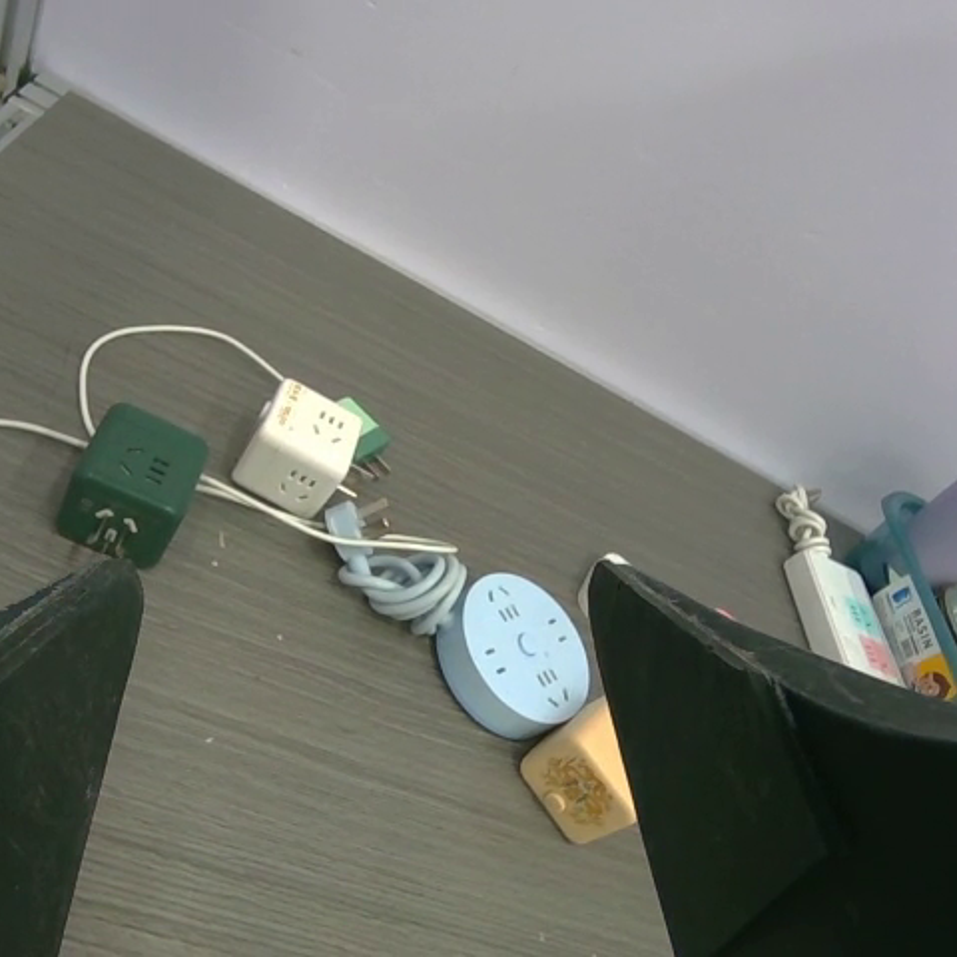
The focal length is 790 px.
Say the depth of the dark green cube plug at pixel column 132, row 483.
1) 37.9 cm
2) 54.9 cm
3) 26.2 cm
1)

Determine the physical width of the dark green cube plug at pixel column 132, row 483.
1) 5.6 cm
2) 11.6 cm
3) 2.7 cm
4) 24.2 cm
1)

